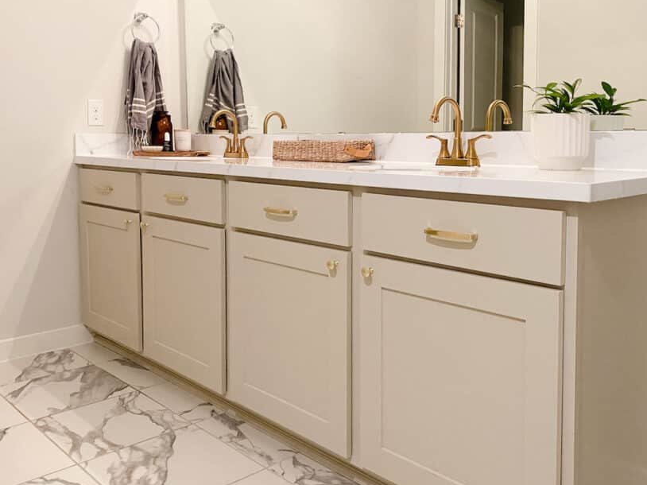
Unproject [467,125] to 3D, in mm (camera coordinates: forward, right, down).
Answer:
(2171, 439, -356)

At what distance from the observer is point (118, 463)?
2.08 meters

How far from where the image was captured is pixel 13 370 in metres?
2.94

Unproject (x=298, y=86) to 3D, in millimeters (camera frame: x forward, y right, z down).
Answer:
(2806, -98, -611)

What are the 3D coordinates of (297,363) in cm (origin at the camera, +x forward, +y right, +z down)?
(203, -7, 35)

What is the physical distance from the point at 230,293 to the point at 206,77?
4.37 ft

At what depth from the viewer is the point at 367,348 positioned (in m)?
1.80

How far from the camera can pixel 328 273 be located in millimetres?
1895

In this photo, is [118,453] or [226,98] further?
[226,98]

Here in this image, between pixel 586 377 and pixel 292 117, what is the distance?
1.74 meters

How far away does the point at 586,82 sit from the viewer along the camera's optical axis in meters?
1.85

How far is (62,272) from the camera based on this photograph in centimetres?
321

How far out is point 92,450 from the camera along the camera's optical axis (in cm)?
218

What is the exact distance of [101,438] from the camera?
89.0 inches

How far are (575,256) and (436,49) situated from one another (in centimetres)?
108

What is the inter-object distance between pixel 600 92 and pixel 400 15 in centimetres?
78

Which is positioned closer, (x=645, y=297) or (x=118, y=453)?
(x=645, y=297)

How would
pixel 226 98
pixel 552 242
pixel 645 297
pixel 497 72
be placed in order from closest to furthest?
1. pixel 552 242
2. pixel 645 297
3. pixel 497 72
4. pixel 226 98

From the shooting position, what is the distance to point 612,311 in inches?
58.9

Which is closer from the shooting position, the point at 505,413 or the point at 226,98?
the point at 505,413

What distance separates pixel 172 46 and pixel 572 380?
102 inches

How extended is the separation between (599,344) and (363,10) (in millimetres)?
1518

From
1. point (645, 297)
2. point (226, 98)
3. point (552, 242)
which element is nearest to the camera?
point (552, 242)
